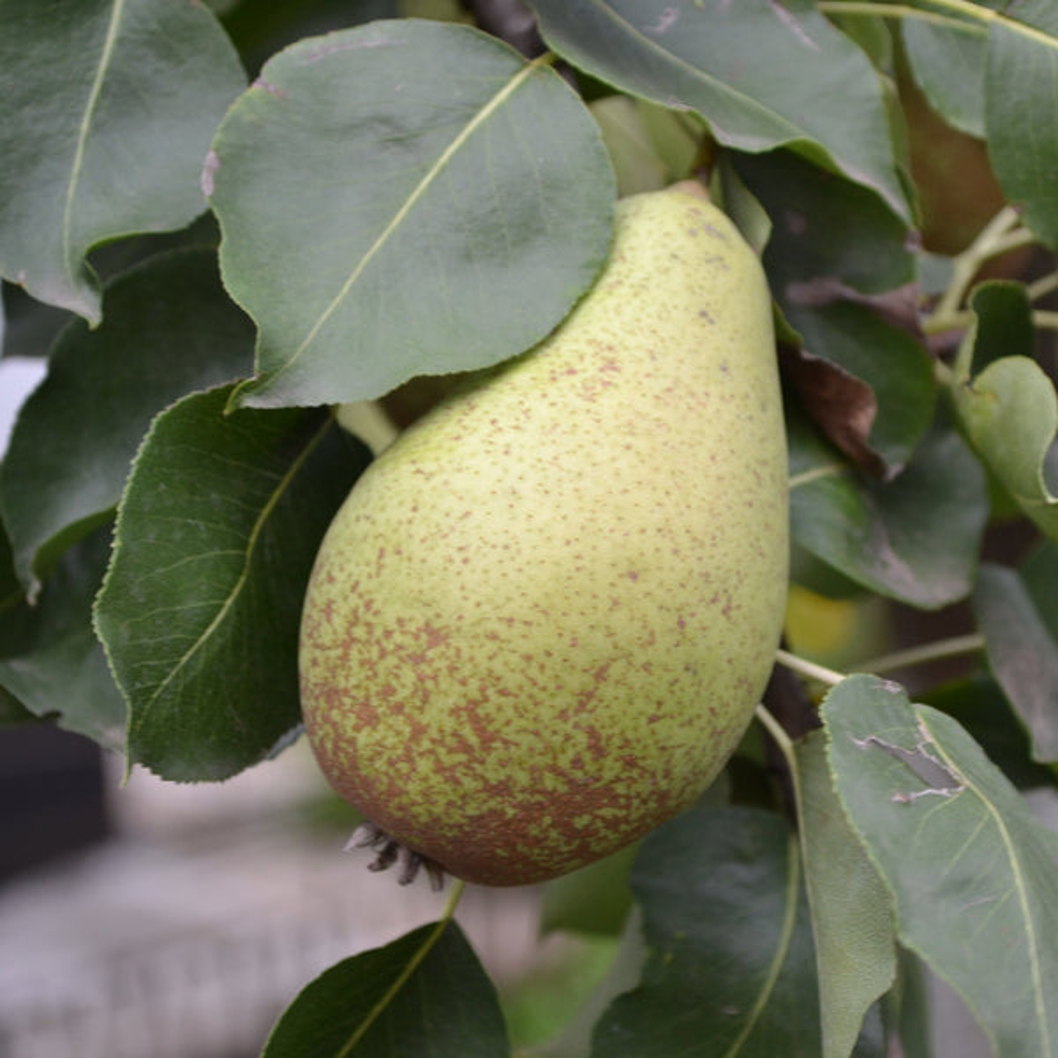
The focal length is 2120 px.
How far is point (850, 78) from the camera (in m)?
0.340
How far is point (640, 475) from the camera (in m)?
0.301
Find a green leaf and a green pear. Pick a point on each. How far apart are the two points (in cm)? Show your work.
Green leaf: at (404, 207), depth ≈ 31.1 cm
Green pear: at (565, 572), depth ≈ 29.4 cm
Gap across the image ≈ 5.8 cm
Depth gap = 31.1 - 29.4 = 1.7 cm
Straight-line distance = √(gap across the image² + depth gap²) = √(5.8² + 1.7²) = 6.0 cm
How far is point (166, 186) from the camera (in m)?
0.323
